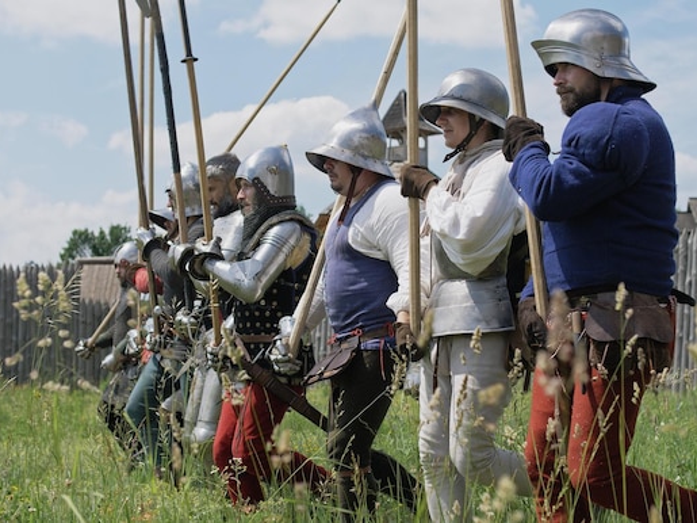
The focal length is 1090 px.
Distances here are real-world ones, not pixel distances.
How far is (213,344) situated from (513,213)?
5.41 ft

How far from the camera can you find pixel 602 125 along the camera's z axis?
9.14ft

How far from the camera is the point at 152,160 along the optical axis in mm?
6094

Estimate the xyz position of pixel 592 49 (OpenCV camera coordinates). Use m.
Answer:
(0.66, -0.57, 2.97)

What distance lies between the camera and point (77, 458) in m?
3.26

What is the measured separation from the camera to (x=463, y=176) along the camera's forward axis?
3.47m

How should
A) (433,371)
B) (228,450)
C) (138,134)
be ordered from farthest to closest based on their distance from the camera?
(138,134) > (228,450) > (433,371)

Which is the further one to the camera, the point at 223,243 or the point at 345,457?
the point at 223,243

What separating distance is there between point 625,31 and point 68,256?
77.5m

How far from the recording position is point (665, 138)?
2.90 metres

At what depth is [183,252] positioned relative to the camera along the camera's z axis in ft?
14.7

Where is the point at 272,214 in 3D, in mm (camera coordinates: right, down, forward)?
(-318, -196, 4593)

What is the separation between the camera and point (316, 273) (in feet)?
13.6

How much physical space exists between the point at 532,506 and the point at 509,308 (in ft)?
2.36

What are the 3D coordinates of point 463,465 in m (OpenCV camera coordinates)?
(0.34, 0.60, 3.23)

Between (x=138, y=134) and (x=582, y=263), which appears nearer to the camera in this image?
(x=582, y=263)

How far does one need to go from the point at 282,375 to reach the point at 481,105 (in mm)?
1394

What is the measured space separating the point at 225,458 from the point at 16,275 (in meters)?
11.5

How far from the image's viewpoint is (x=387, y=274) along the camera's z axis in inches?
148

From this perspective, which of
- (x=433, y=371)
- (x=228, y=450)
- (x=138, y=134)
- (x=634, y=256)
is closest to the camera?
(x=634, y=256)

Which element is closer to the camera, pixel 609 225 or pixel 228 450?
pixel 609 225

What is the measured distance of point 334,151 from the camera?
154 inches

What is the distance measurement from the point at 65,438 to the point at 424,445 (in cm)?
257
